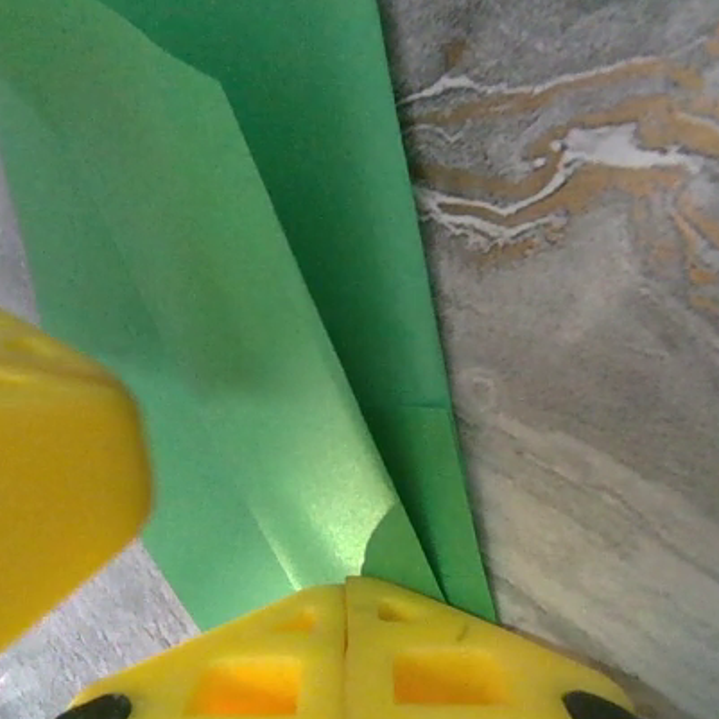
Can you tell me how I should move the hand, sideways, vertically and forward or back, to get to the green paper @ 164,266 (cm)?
2.9 cm left, 3.7 cm up, 3.6 cm forward
